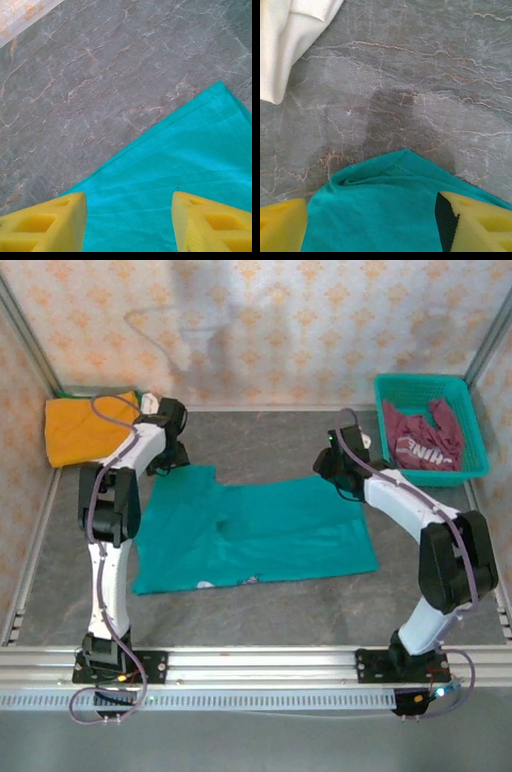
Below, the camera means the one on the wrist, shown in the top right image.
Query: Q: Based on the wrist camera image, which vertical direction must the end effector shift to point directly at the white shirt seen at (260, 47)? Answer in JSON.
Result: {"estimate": "up"}
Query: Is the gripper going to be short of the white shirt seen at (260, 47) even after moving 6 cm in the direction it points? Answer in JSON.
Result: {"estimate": false}
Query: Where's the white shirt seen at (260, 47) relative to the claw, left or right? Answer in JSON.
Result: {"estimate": "left"}
